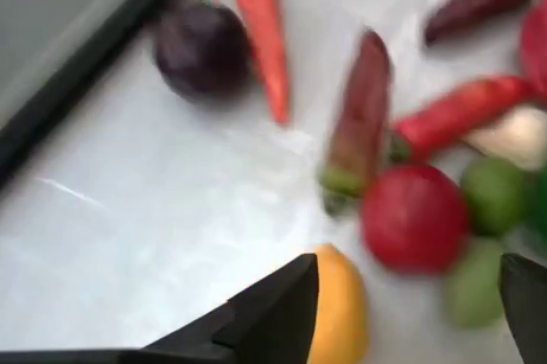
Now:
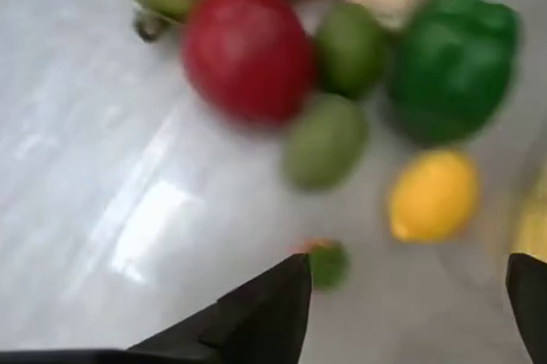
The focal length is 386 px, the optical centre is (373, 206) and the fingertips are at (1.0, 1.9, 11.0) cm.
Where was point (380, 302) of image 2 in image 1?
out of view
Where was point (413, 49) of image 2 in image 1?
out of view
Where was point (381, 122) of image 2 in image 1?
[528, 252]
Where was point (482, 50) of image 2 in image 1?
out of view
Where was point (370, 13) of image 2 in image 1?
[512, 162]
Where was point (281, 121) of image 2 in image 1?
[443, 269]
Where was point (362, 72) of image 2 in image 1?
[509, 217]
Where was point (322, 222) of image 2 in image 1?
[488, 360]
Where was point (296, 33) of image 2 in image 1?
[451, 196]
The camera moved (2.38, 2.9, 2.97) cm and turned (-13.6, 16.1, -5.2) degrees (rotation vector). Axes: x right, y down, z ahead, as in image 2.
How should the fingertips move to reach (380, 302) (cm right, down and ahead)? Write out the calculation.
Match in image 1: out of view, so can't triangulate
Estimated depth ≈ 25.1 cm
Right of the camera = (x - centre x) * depth / focal length = (380 - 373) * 25.1 / 386 = 0.5 cm
Down from the camera = (y - centre y) * depth / focal length = (302 - 206) * 25.1 / 386 = 6.2 cm
From the fingertips = (right, down, depth) - fingertips = (0.5, 6.2, 25.1) - (1.0, 1.9, 11.0) = (-0.5, 4.3, 14.1) cm
Between the fingers? no
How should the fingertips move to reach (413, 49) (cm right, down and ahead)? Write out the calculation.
Match in image 1: out of view, so can't triangulate
Estimated depth ≈ 20.6 cm
Right of the camera = (x - centre x) * depth / focal length = (413 - 373) * 20.6 / 386 = 2.1 cm
Down from the camera = (y - centre y) * depth / focal length = (49 - 206) * 20.6 / 386 = -8.4 cm
From the fingertips = (right, down, depth) - fingertips = (2.1, -8.4, 20.6) - (1.0, 1.9, 11.0) = (1.1, -10.3, 9.6) cm
Between the fingers? no
